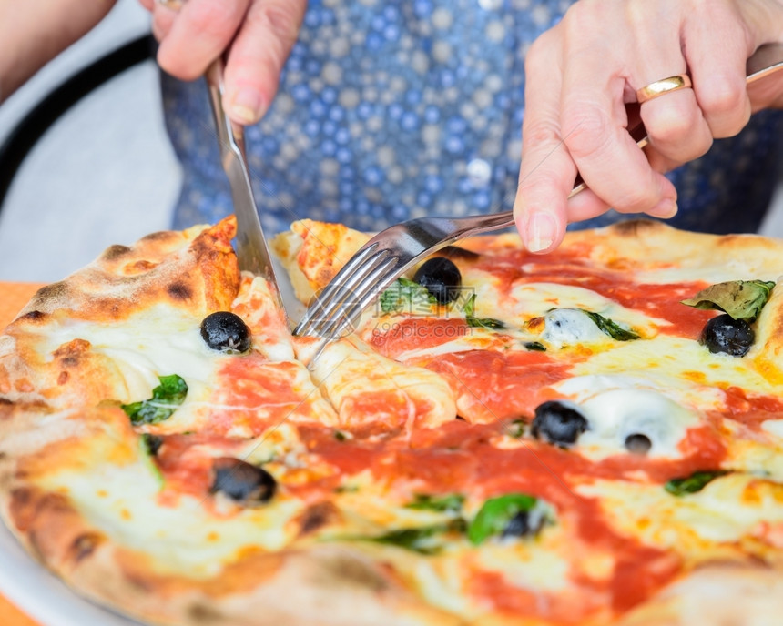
Input: Give me the range from the camera to the gold ring at pixel (663,87). [cm] Format: JSON
Output: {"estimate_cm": 46.7}
Input: How far does the camera sit from the knife at pixel (241,186), in cm? Format: JSON
Output: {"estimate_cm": 49.9}
Input: Could you figure out which of the black olive slice at pixel (242,480) and pixel (578,126) is farther away? Format: JSON
Output: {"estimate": "pixel (578,126)"}
Input: What's the spatial distance between the black olive slice at pixel (242,480) and the gold ring at pixel (663,87), in cm? Format: JSON
Output: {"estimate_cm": 20.5}
Input: Pixel (650,483) closer than 27 cm to the lens? Format: JSON
Output: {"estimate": false}
Input: How far apart are the knife at pixel (241,186) and pixel (650,483) in real space, point to point, in cm? Format: JSON
Output: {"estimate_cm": 19.5}
